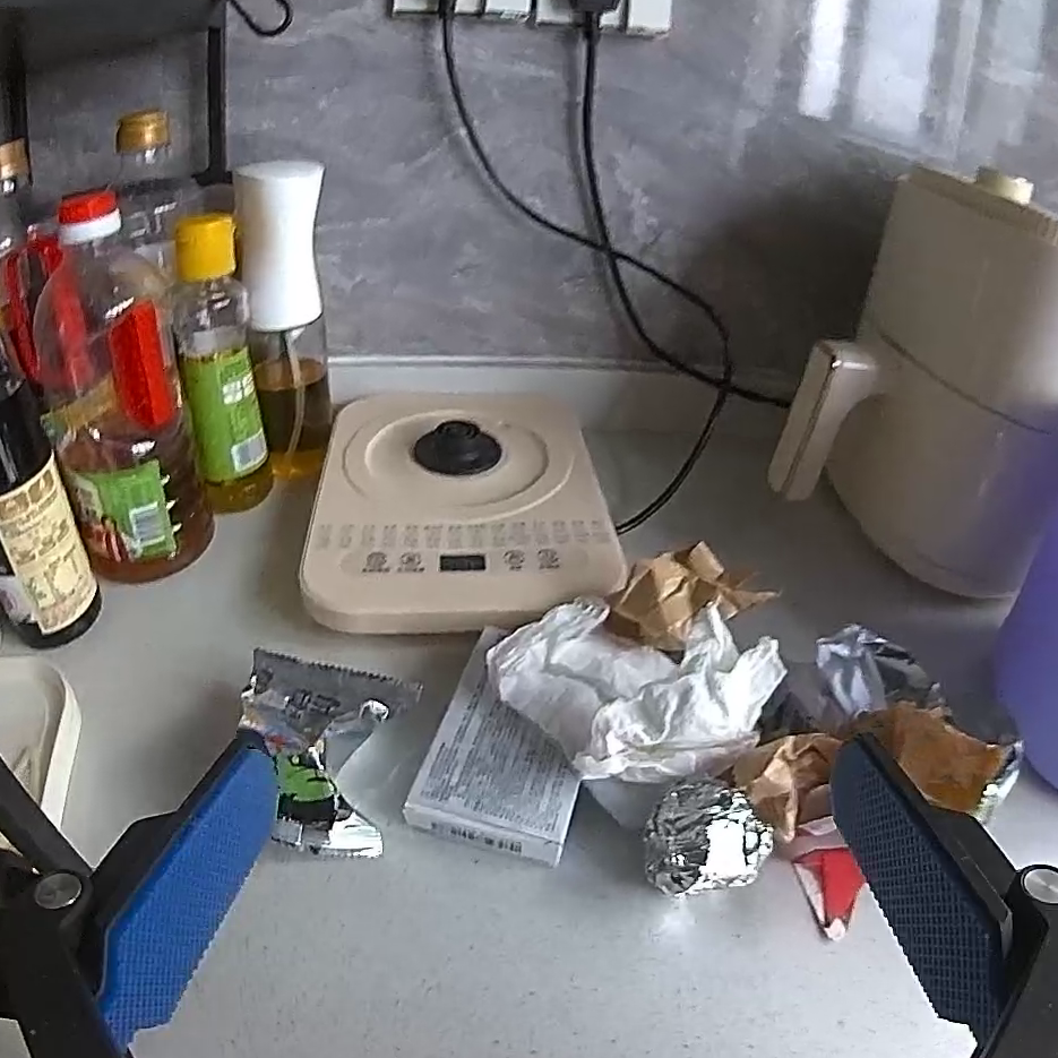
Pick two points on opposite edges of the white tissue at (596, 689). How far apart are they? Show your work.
Real span ≈ 11.3 cm
Opposite edges: (493, 683), (768, 699)
Span in the image = √((768 − 493)² + (699 − 683)²) = 275 px
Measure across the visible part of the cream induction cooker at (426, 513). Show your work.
Real span ≈ 17.0 cm
Opposite edges: (314, 513), (608, 513)
Span in the image = 608 − 314 = 294 px
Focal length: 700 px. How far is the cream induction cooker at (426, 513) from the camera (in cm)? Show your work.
Distance from the camera = focal length × real span / span in the image = 700 × 17.0 / 294 = 40.5 cm
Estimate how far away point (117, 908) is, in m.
0.061
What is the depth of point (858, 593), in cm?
41.1
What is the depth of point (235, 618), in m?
0.348
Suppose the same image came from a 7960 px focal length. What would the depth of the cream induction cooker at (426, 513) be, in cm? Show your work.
Distance from the camera = focal length × real span / span in the image = 7960 × 17.0 / 294 = 460.3 cm
